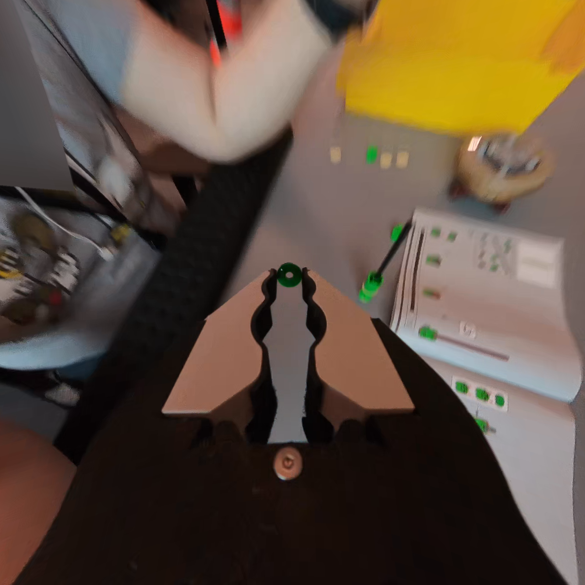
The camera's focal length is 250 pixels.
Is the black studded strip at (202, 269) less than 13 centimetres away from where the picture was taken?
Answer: no
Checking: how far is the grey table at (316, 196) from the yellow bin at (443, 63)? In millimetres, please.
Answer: around 226 millimetres
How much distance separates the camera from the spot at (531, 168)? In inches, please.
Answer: around 12 inches
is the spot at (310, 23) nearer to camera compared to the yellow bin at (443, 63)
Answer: yes
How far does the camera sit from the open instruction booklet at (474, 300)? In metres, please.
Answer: around 0.28 metres
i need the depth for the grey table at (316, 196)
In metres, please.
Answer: around 0.36 metres
